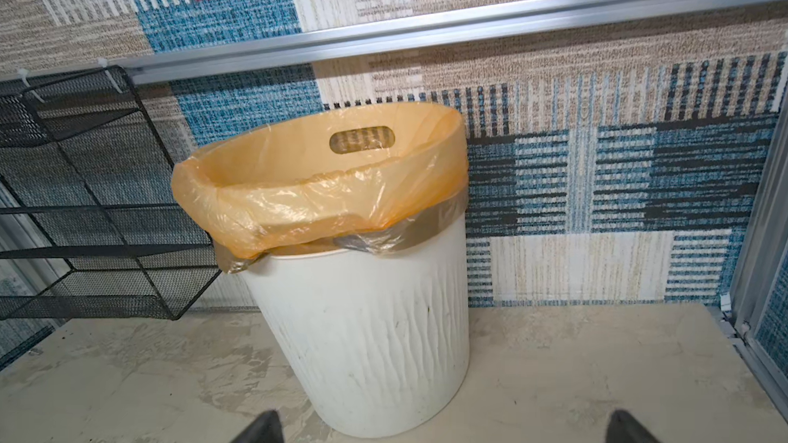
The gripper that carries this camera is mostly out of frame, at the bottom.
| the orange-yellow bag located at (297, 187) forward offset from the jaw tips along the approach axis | 17.6cm |
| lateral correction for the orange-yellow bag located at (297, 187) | Left 9.9cm |
